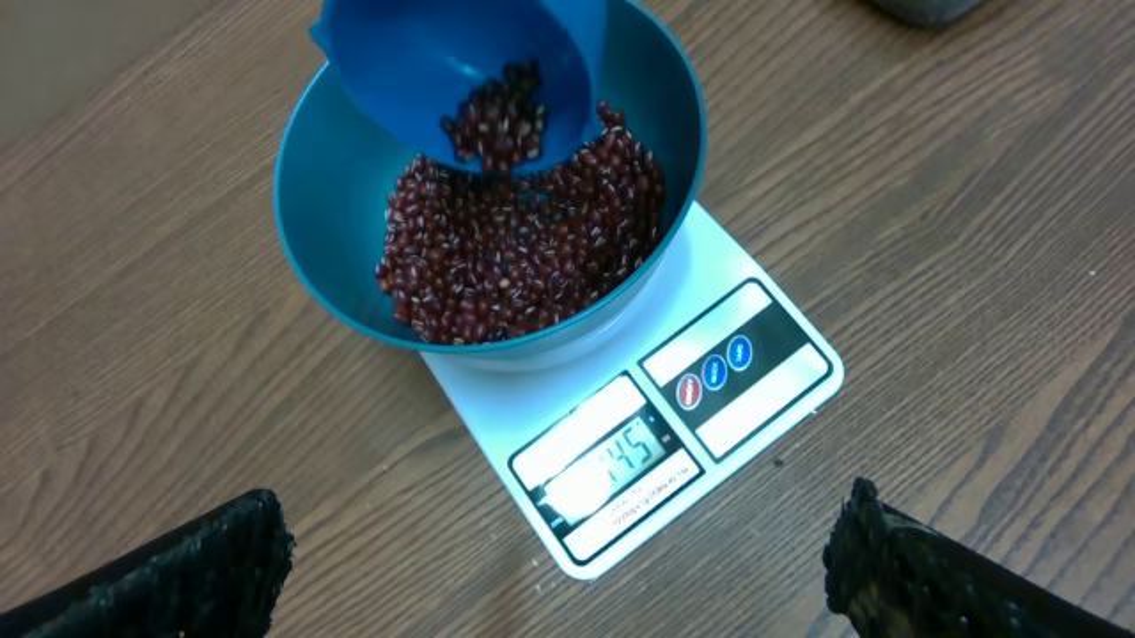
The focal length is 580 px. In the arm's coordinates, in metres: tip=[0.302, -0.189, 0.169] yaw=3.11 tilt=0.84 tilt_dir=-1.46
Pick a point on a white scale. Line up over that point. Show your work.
White scale: at (628, 422)
Going straight down, the gripper lands at: (628, 538)
Offset right in the picture ≈ 0.002 m
Offset up in the picture ≈ 0.048 m
Picture right, in the arm's axes = (cos(yaw), sin(yaw)) = (cos(3.11), sin(3.11)) = (-1.000, 0.032)
Picture up, in the arm's axes = (-sin(yaw), cos(yaw)) = (-0.032, -1.000)
Move = offset right × picture right + offset up × picture up = 0.002 × (-1.000, 0.032) + 0.048 × (-0.032, -1.000) = (-0.004, -0.048) m
Goal = tip + move = (0.302, -0.189) + (-0.004, -0.048) = (0.298, -0.237) m
Length of the move = √((-0.004)² + (-0.048)²) = 0.048 m
Lined up already (within 0.02 m)? 0.048 ≥ 0.02, so no
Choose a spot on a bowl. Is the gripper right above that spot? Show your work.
Bowl: at (341, 162)
Going straight down, the gripper lands at: (628, 538)
Offset right in the picture ≈ -0.117 m
Offset up in the picture ≈ 0.154 m
Picture right, in the arm's axes = (cos(yaw), sin(yaw)) = (cos(3.11), sin(3.11)) = (-1.000, 0.032)
Picture up, in the arm's axes = (-sin(yaw), cos(yaw)) = (-0.032, -1.000)
Move = offset right × picture right + offset up × picture up = -0.117 × (-1.000, 0.032) + 0.154 × (-0.032, -1.000) = (0.112, -0.158) m
Goal = tip + move = (0.302, -0.189) + (0.112, -0.158) = (0.414, -0.347) m
Length of the move = √(0.112² + (-0.158)²) = 0.194 m
Lined up (within 0.02 m)? 0.194 ≥ 0.02, so no
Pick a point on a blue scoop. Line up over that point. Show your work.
Blue scoop: at (415, 50)
Going straight down, the gripper lands at: (628, 538)
Offset right in the picture ≈ -0.061 m
Offset up in the picture ≈ 0.158 m
Picture right, in the arm's axes = (cos(yaw), sin(yaw)) = (cos(3.11), sin(3.11)) = (-1.000, 0.032)
Picture up, in the arm's axes = (-sin(yaw), cos(yaw)) = (-0.032, -1.000)
Move = offset right × picture right + offset up × picture up = -0.061 × (-1.000, 0.032) + 0.158 × (-0.032, -1.000) = (0.056, -0.160) m
Goal = tip + move = (0.302, -0.189) + (0.056, -0.160) = (0.358, -0.349) m
Length of the move = √(0.056² + (-0.160)²) = 0.170 m
Lined up already (within 0.02 m)? 0.170 ≥ 0.02, so no
